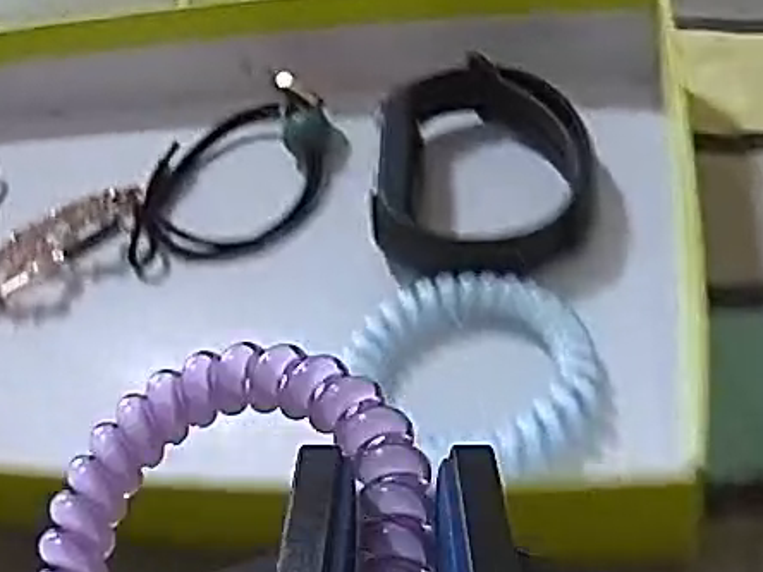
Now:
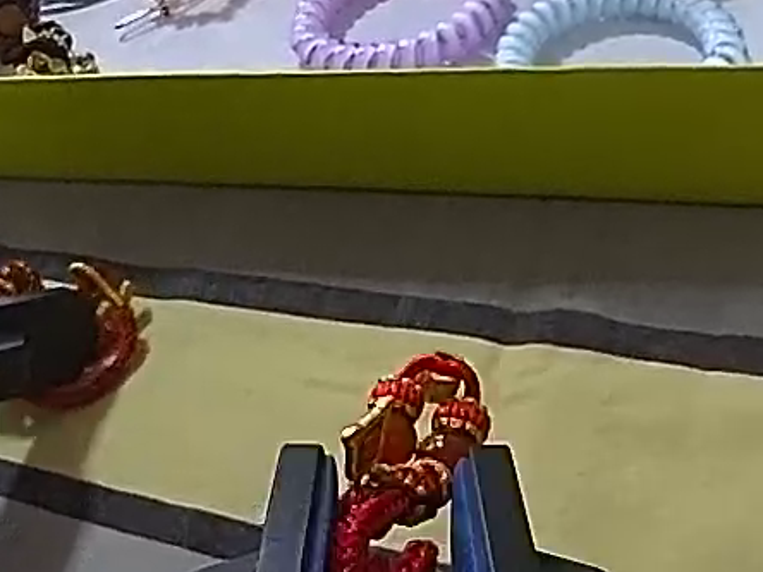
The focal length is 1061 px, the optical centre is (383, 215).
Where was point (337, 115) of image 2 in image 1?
[180, 506]
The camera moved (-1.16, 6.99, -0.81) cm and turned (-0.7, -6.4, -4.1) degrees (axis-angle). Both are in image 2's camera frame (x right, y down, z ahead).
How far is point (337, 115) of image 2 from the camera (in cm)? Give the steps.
In image 1: (180, 506)
Lens distortion: too large to triangulate
Depth ~ 20.5 cm
